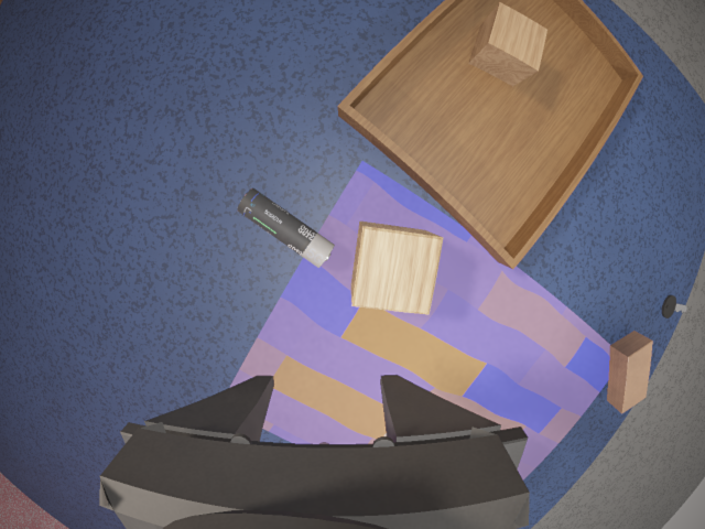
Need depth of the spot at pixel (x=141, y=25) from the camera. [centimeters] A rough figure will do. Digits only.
18
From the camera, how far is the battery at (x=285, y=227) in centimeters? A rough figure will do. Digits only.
20
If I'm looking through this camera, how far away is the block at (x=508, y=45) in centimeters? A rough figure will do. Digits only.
16
